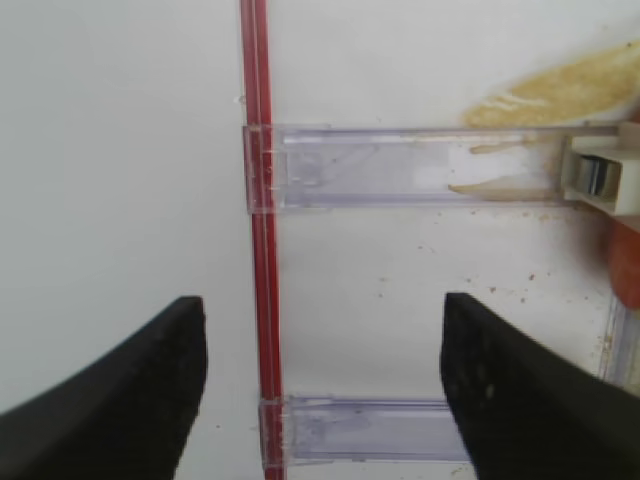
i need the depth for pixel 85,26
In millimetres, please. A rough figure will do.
Roughly 203 mm.
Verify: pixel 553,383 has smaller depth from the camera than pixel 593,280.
Yep.
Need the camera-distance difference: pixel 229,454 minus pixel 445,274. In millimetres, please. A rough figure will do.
Roughly 37 mm.
